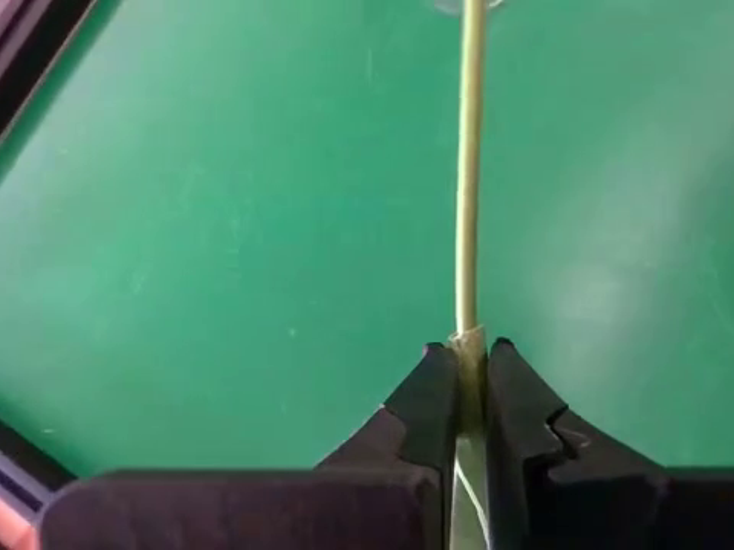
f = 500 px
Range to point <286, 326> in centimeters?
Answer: 26.4 cm
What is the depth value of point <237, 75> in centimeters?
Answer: 27.4 cm
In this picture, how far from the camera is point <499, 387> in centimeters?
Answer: 8.0 cm
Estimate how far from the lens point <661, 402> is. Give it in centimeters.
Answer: 23.2 cm
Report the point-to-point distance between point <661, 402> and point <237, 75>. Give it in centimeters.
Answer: 27.8 cm
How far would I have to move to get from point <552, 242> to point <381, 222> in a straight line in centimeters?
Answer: 8.8 cm
